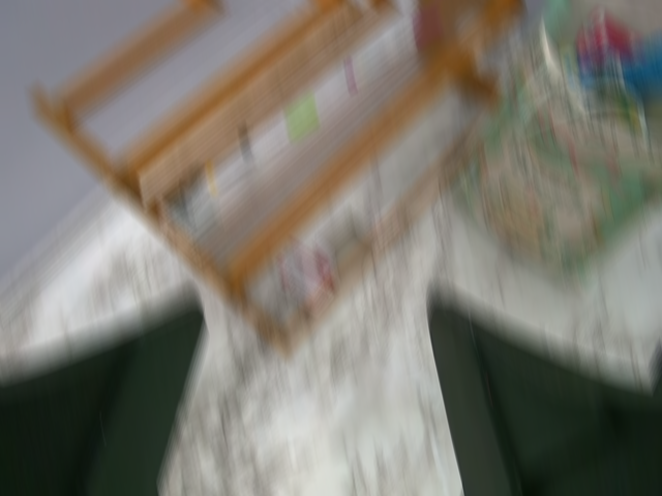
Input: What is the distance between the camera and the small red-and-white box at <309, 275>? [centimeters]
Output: 51.1 centimetres
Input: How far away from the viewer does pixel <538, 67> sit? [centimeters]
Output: 33.7 centimetres
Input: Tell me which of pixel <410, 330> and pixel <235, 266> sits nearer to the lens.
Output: Pixel <235, 266>
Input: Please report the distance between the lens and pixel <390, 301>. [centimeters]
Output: 51.4 centimetres
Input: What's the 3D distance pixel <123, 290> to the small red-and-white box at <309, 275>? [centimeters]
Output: 25.7 centimetres
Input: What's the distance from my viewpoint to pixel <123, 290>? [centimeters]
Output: 54.7 centimetres
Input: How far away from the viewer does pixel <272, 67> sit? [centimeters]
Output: 29.3 centimetres
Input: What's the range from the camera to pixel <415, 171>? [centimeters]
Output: 58.7 centimetres
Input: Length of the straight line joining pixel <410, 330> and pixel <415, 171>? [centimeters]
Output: 23.4 centimetres
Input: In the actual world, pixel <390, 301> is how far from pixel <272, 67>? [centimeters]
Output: 31.7 centimetres
